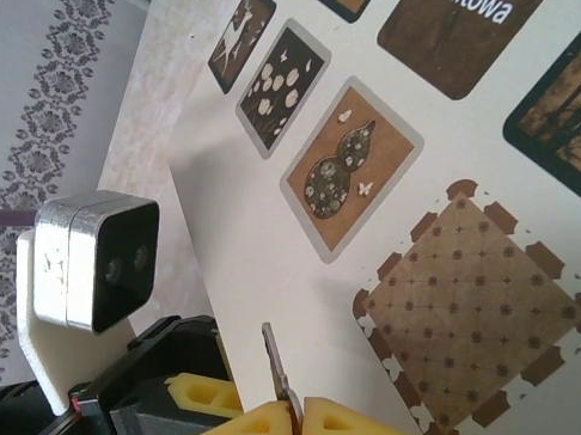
distance camera pixel [167, 167]
(Unit: meters) Answer in JSON. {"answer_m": 0.456}
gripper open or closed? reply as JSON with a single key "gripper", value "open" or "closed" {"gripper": "closed"}
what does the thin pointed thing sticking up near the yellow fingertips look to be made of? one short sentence It looks like it's made of metal.
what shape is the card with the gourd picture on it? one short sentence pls It's a rectangle with rounded corners.
How far is pixel [258, 198] from the spot @ [255, 245]? (Unit: meters) Answer in JSON. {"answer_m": 0.016}
